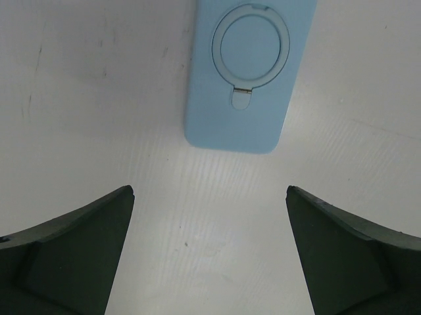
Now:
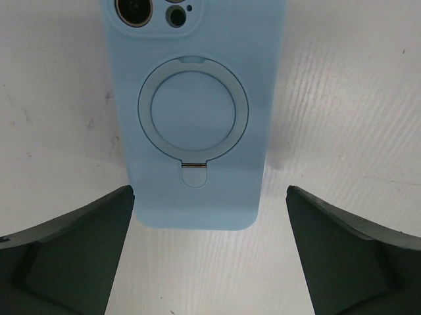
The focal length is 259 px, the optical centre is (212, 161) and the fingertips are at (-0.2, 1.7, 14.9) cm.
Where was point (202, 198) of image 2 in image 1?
[242, 120]
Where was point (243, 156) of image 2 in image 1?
[279, 87]
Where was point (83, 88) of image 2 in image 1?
[168, 20]
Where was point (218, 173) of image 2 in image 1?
[258, 100]
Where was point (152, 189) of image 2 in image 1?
[206, 109]
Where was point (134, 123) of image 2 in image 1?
[207, 50]
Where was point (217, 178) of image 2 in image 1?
[256, 104]
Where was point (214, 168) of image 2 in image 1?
[256, 96]
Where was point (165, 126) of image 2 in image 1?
[229, 55]
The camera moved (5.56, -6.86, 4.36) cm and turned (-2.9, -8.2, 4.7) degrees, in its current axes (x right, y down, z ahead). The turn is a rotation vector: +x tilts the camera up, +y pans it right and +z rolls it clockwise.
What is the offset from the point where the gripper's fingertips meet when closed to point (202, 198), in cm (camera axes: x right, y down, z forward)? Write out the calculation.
Same point in image 1: (242, 120)
Lens distortion: small
Corrected for the turn = (242, 120) rotated by (2.9, 8.2, -4.7) degrees = (277, 101)
Parallax in y = 101 − 198 = -97 px
Pixels from centre = 101 − 161 = -60 px
Depth = (focal length × move down − pixels from centre × move ahead) / parallax = (259 × (-6.86) − (-60) × 4.36) / (-97) = (-1776.74 − (-261.6)) / (-97) = -1515.14 / (-97) = 15.6 cm
Right of the camera = (x − centre x) × depth / focal length = (202 − 212) × 15.6 / 259 = -0.6 cm
Down from the camera = (y − centre y) × depth / focal length = (198 − 161) × 15.6 / 259 = 2.2 cm
From the fingertips = (right, down, depth) − fingertips = (-0.6, 2.2, 15.6) − (-0.2, 1.7, 14.9) = (-0.4, 0.5, 0.7) cm
Would the fingertips close on that exact spot? yes
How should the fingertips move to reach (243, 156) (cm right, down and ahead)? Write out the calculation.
Same point in image 1: (279, 87)
Lens distortion: small
Corrected for the turn = (279, 87) rotated by (2.9, 8.2, -4.7) degrees = (314, 61)
Parallax in y = 61 − 156 = -95 px
Pixels from centre = 61 − 161 = -100 px
Depth = (focal length × move down − pixels from centre × move ahead) / parallax = (259 × (-6.86) − (-100) × 4.36) / (-95) = (-1776.74 − (-436)) / (-95) = -1340.74 / (-95) = 14.1 cm
Right of the camera = (x − centre x) × depth / focal length = (243 − 212) × 14.1 / 259 = 1.7 cm
Down from the camera = (y − centre y) × depth / focal length = (156 − 161) × 14.1 / 259 = -0.3 cm
From the fingertips = (right, down, depth) − fingertips = (1.7, -0.3, 14.1) − (-0.2, 1.7, 14.9) = (1.9, -2.0, -0.8) cm
Would the fingertips close on that exact spot? no
